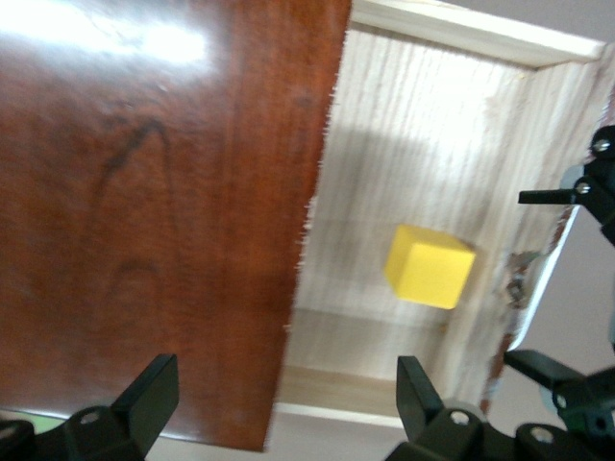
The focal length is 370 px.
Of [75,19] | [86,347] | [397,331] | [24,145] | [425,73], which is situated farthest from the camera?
[397,331]

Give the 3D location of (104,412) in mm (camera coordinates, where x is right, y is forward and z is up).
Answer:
(-60, 107, -51)

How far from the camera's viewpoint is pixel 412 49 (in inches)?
10.91

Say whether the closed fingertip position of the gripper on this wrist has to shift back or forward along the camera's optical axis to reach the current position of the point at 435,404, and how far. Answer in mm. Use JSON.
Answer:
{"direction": "back", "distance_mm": 49}

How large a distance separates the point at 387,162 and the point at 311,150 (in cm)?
10.9

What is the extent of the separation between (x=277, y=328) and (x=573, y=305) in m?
0.41

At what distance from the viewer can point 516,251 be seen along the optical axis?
283mm

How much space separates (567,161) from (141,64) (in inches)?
10.84

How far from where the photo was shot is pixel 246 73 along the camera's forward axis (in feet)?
0.67

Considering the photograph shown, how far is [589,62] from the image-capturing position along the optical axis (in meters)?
0.24

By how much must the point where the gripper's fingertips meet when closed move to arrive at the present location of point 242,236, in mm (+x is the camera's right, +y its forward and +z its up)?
(-32, 67, 61)

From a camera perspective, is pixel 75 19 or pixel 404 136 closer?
pixel 75 19

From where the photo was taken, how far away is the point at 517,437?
0.10 metres

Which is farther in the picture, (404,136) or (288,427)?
(288,427)

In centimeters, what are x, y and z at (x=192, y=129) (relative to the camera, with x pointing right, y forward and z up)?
(-6.8, 21.5, 6.1)

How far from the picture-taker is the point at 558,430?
96 millimetres

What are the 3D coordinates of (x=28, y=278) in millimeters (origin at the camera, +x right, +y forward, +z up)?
(-189, 247, -29)

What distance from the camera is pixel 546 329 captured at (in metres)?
0.48

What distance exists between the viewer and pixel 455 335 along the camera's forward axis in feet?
1.10

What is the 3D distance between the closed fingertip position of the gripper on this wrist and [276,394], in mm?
115

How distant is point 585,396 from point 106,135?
0.30 meters

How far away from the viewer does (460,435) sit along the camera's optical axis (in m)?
0.10

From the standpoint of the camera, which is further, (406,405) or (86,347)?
(86,347)

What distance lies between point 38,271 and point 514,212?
1.131 ft

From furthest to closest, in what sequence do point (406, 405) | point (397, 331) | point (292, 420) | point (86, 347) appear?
point (292, 420) > point (397, 331) > point (86, 347) > point (406, 405)

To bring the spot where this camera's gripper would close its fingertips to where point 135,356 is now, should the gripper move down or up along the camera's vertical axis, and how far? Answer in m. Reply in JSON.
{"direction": "down", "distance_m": 0.024}

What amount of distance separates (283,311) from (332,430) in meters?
0.38
